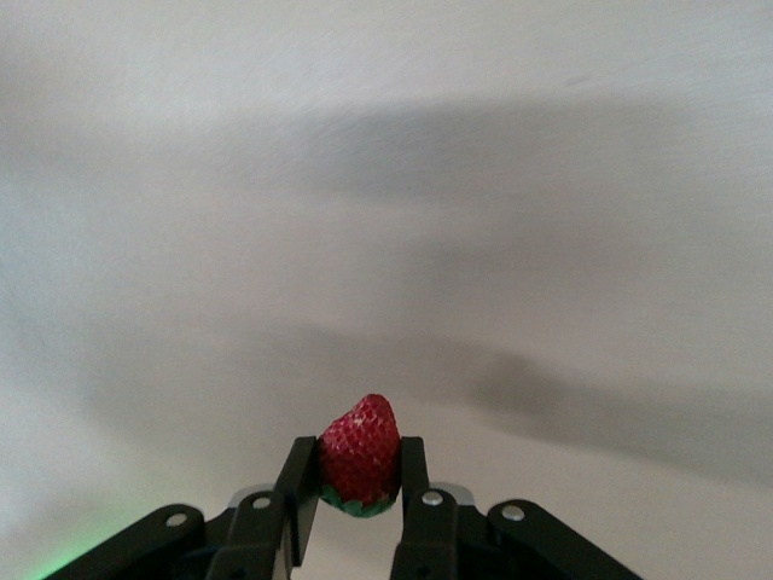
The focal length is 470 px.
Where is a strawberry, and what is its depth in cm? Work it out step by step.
Location: (360, 441)
Opposite edges: (359, 401), (359, 516)
Size in the image = 516 - 401 = 115 px
Physical size ≈ 3.4 cm
Depth = focal length × physical size / size in the image = 470 × 3.4 / 115 = 13.9 cm
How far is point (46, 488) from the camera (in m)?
0.442
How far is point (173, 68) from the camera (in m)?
0.217
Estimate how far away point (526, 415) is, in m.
0.195
